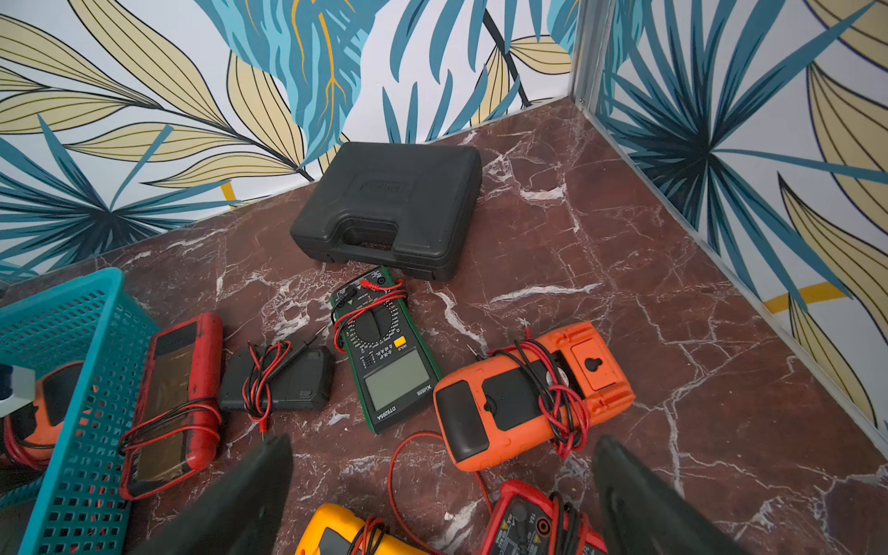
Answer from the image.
Query: Relative to my gripper, is the green multimeter located at x=396, y=368 on the left or the right?
[A] left
[B] right
Result: [A]
Query: sideways offset the black case located at x=386, y=211 vs gripper
[A] 6.8 centimetres to the left
[B] 6.8 centimetres to the right
Result: [A]
Query: Sideways, where's the large orange multimeter located at x=491, y=419 compared to the fingertips?
[A] 4.6 centimetres to the right
[B] 4.6 centimetres to the left
Result: [A]
Query: How far is the large orange multimeter located at x=491, y=419 in front of your fingers, counting only the gripper's forward direction?
[A] 2.2 centimetres
[B] 3.9 centimetres
[C] 7.0 centimetres
[D] 12.6 centimetres
Result: [D]
